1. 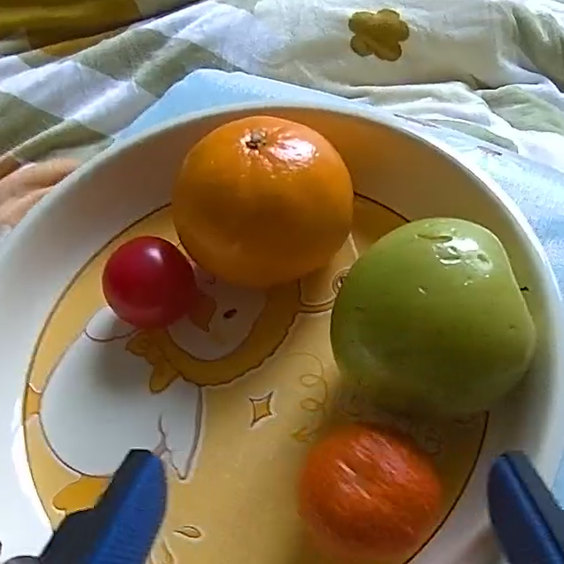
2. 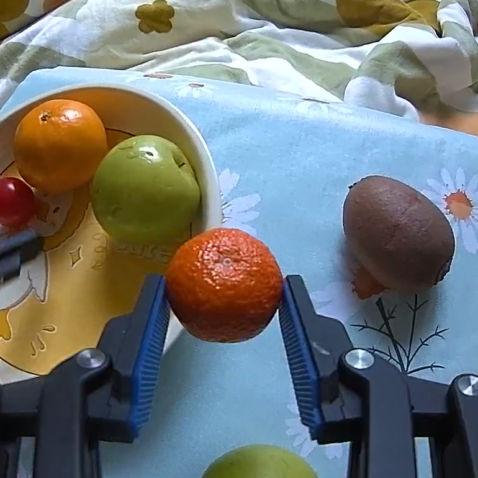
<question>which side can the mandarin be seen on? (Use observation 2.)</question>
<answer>left</answer>
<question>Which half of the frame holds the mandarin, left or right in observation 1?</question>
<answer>right</answer>
